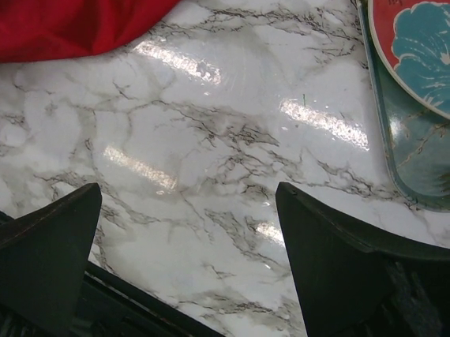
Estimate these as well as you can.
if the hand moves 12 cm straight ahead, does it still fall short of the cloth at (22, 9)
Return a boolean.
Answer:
true
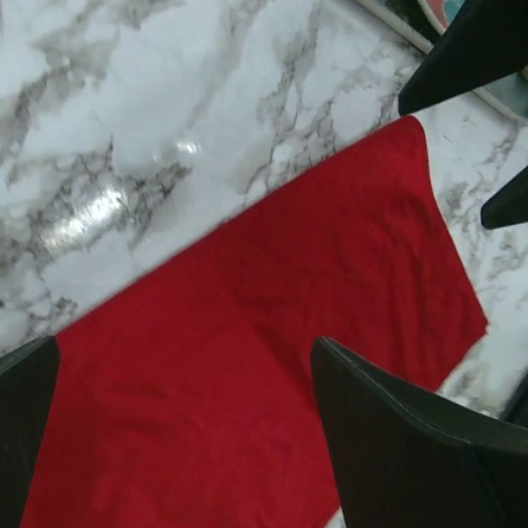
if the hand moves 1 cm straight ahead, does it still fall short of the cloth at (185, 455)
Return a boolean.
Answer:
true
